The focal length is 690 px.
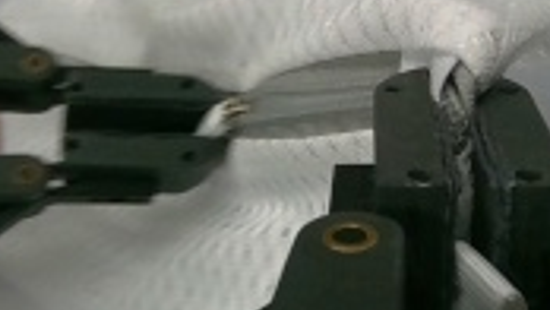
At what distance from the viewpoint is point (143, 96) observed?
18.5 centimetres

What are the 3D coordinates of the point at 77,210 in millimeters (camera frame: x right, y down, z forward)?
(-64, 18, 245)

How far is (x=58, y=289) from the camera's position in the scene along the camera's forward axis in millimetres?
236

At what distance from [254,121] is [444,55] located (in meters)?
0.083

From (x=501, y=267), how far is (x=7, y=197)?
0.413 feet

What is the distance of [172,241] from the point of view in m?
0.220

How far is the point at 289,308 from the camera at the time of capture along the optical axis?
63 millimetres

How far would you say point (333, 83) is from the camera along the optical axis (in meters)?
0.171

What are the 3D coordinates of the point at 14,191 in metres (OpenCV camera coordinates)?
(-0.059, 0.008, 0.171)

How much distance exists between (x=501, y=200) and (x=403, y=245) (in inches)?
0.62

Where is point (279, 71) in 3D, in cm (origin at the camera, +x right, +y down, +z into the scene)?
(0.2, -2.2, 17.7)

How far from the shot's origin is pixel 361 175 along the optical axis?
9.6cm

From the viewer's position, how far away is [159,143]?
18.6 cm

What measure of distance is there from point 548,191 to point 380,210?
1.9 centimetres

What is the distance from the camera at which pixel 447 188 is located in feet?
0.251

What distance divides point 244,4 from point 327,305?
5.00 inches

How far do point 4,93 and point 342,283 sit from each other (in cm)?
13.9

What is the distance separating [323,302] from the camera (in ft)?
0.209
